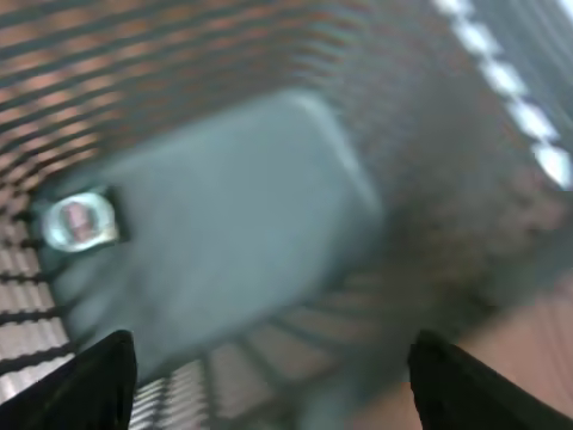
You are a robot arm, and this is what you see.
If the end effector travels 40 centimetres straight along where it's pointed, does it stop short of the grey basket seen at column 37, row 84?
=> no
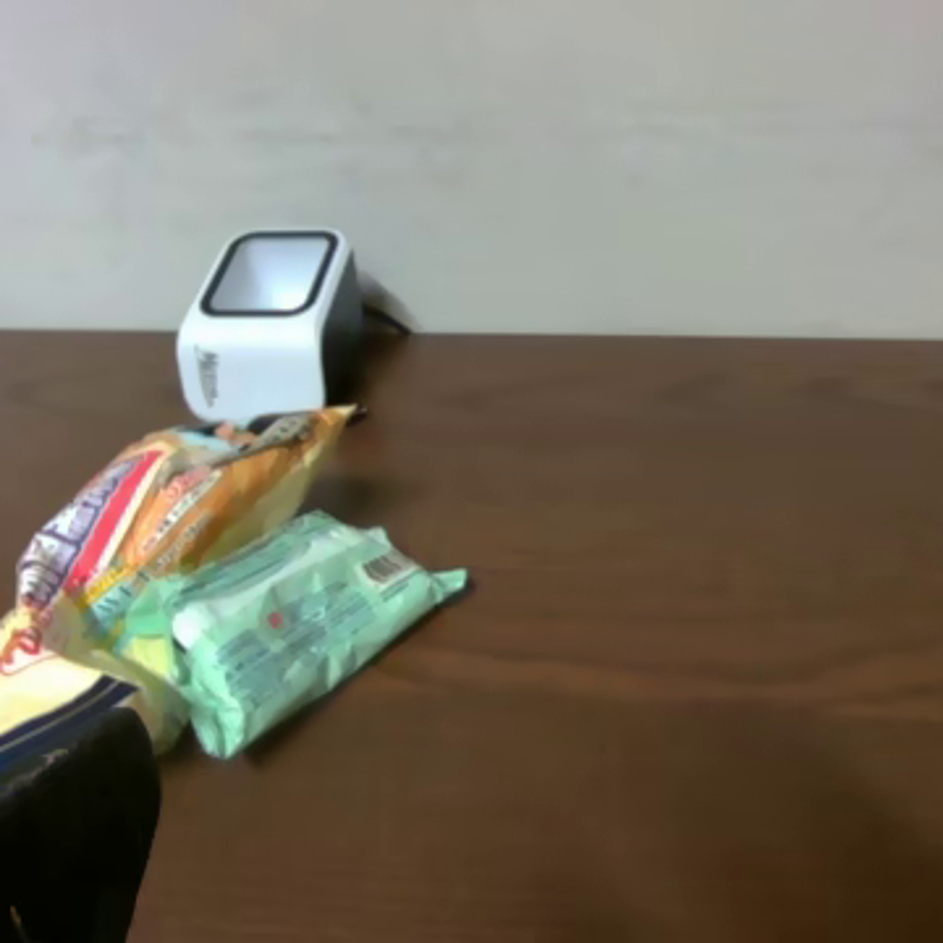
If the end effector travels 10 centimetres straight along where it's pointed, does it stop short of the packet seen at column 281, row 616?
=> yes
